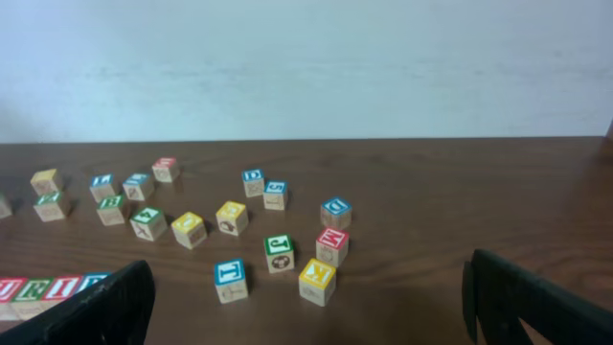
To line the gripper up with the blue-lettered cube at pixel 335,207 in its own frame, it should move 4.1 centimeters to the right and 14.4 centimeters down.
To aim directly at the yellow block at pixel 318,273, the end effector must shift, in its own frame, down.
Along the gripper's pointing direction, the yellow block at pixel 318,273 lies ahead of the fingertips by 17.9 centimeters.
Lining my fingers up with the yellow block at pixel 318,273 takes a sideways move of 1.5 centimeters to the right.
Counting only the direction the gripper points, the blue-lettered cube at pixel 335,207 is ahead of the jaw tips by 28.4 centimeters.
